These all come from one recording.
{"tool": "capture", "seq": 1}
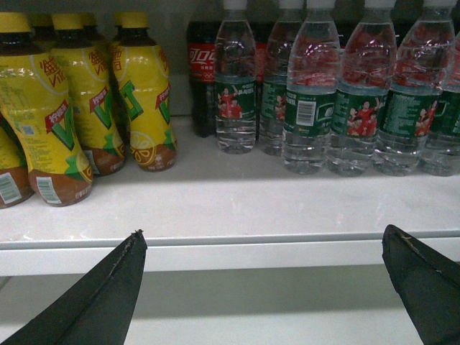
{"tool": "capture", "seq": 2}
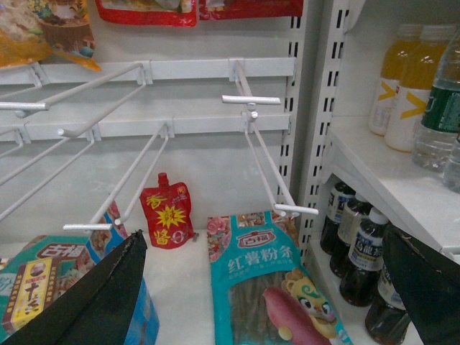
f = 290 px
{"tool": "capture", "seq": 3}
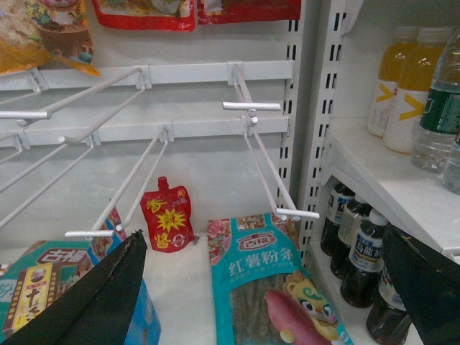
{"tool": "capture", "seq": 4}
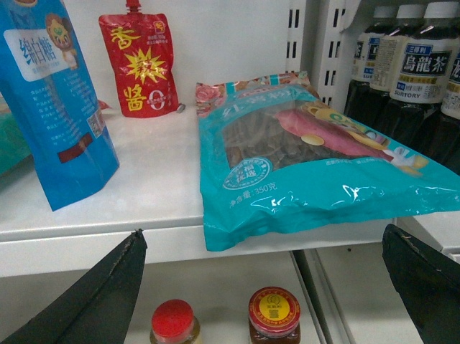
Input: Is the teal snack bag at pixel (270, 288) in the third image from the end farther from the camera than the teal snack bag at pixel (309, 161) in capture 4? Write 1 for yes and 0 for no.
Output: 1
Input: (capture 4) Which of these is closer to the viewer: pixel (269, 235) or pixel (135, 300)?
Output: pixel (135, 300)
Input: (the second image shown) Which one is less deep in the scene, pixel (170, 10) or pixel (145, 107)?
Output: pixel (170, 10)
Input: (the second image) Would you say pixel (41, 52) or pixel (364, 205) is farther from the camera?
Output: pixel (364, 205)
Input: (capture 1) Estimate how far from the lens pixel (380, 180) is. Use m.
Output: 0.398 m
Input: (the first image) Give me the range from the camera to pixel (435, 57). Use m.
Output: 0.329 m
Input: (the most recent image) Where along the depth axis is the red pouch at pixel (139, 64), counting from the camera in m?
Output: 0.437 m
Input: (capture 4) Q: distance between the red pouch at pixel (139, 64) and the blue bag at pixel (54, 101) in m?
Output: 0.241 m
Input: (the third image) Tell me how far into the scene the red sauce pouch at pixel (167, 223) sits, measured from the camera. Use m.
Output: 0.591 m
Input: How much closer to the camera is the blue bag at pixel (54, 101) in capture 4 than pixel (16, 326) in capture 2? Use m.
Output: 0.156 m
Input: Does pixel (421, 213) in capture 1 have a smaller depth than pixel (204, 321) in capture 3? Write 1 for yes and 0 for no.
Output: 1
